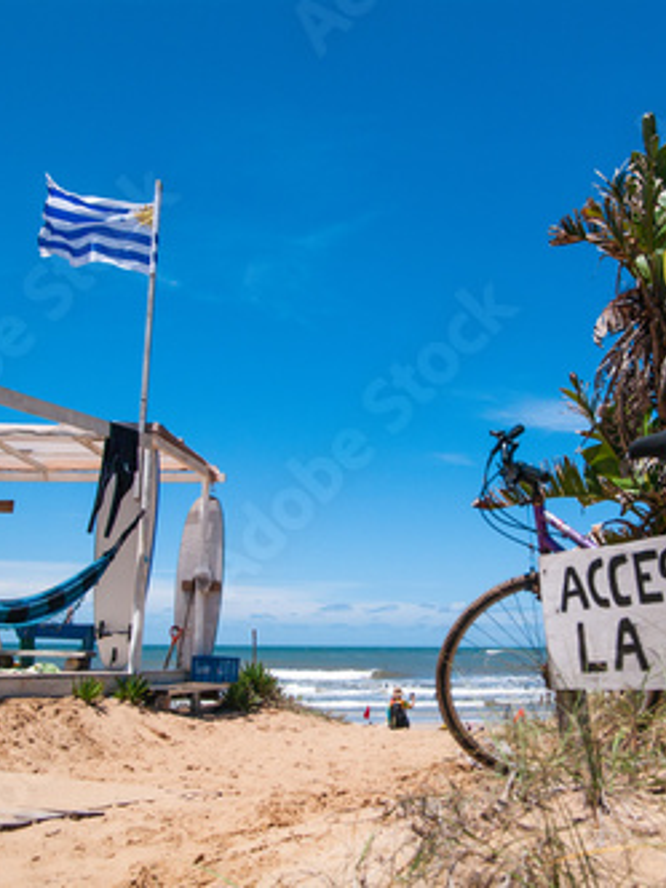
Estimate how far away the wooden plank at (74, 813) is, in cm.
403.9
